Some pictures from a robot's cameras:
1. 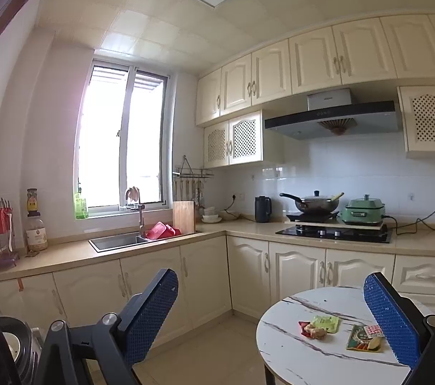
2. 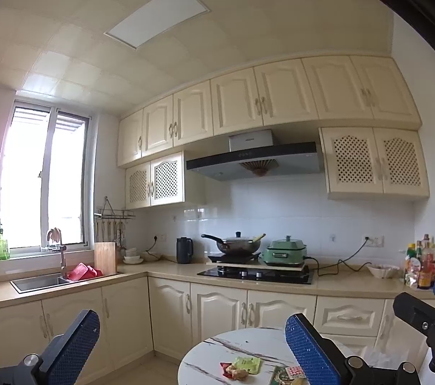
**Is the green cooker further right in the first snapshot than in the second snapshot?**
yes

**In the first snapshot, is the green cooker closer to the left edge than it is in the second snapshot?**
no

